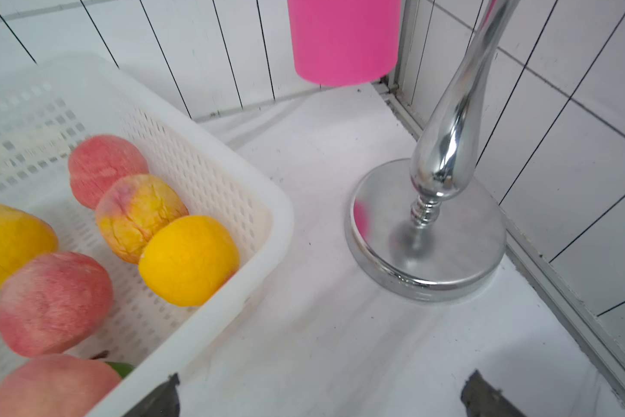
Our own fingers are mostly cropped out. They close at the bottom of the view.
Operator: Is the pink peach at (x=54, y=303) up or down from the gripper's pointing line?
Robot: Down
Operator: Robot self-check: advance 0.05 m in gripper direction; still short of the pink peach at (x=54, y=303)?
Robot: Yes
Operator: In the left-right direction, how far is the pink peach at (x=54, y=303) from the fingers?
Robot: Left by 0.191 m
